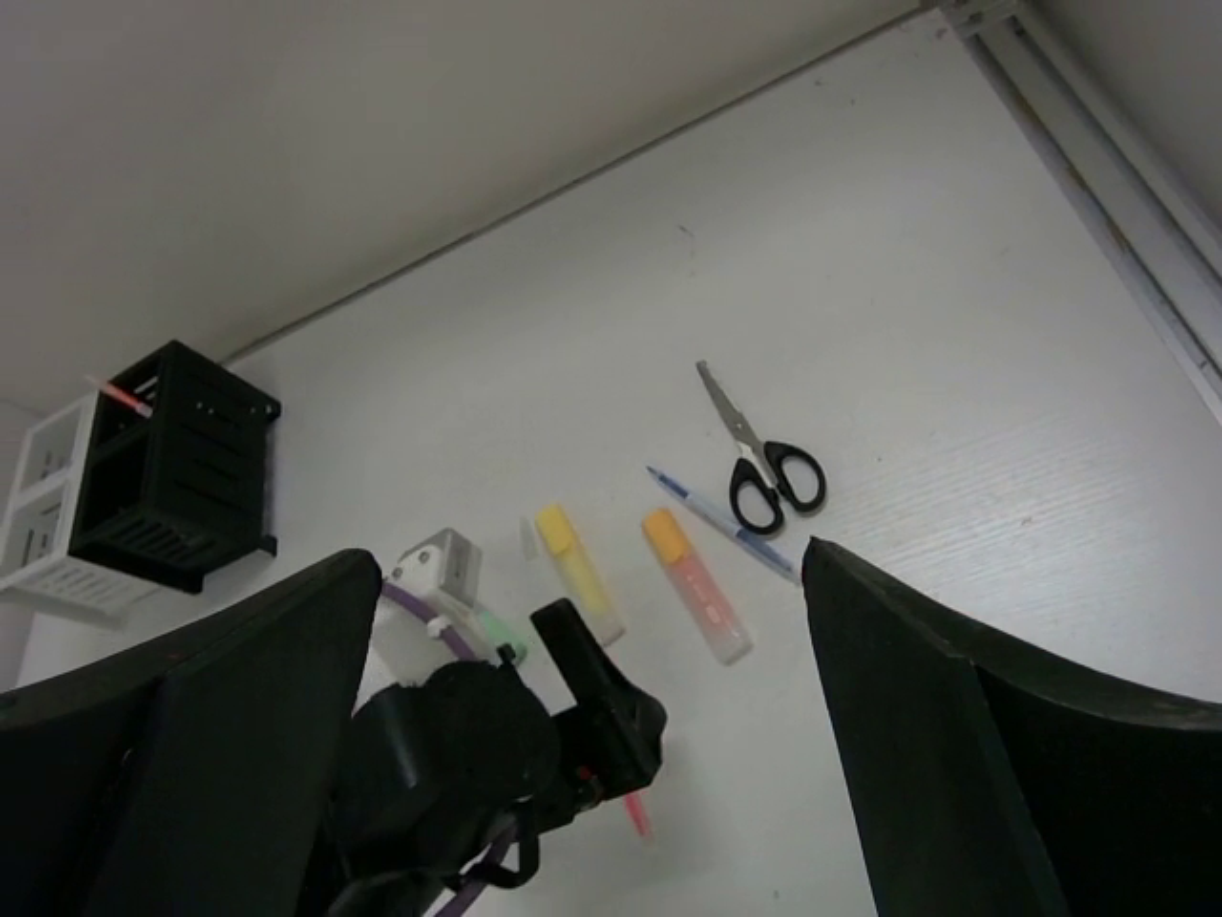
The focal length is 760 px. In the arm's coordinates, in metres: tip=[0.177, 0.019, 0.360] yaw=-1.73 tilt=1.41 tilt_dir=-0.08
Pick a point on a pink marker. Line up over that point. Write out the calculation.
Pink marker: pixel (711, 610)
Where the gripper would land: (878, 770)
Offset right in the image ≈ -0.086 m
Offset up in the image ≈ 0.102 m
Image right, in the arm's axes = (cos(yaw), sin(yaw)) = (cos(-1.73), sin(-1.73)) = (-0.159, -0.987)
Image up, in the arm's axes = (-sin(yaw), cos(yaw)) = (0.987, -0.159)
Move = offset right * image right + offset up * image up = -0.086 * (-0.159, -0.987) + 0.102 * (0.987, -0.159) = (0.114, 0.069) m
Goal = tip + move = (0.177, 0.019) + (0.114, 0.069) = (0.291, 0.088) m
Length of the move = sqrt(0.114^2 + 0.069^2) = 0.133 m
Lined up before moving (within 0.02 m)? 0.133 >= 0.02, so no
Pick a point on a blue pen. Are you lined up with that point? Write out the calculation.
Blue pen: pixel (694, 501)
Where the gripper would land: (878, 770)
Offset right in the image ≈ -0.094 m
Offset up in the image ≈ 0.184 m
Image right, in the arm's axes = (cos(yaw), sin(yaw)) = (cos(-1.73), sin(-1.73)) = (-0.159, -0.987)
Image up, in the arm's axes = (-sin(yaw), cos(yaw)) = (0.987, -0.159)
Move = offset right * image right + offset up * image up = -0.094 * (-0.159, -0.987) + 0.184 * (0.987, -0.159) = (0.197, 0.064) m
Goal = tip + move = (0.177, 0.019) + (0.197, 0.064) = (0.374, 0.083) m
Length of the move = sqrt(0.197^2 + 0.064^2) = 0.207 m
Lined up (within 0.02 m)? 0.207 >= 0.02, so no
